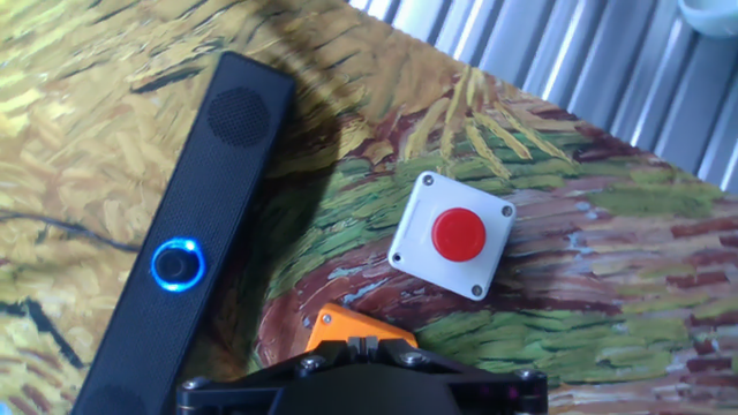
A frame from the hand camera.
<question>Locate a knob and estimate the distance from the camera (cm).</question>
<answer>(177, 265), 36.2 cm</answer>
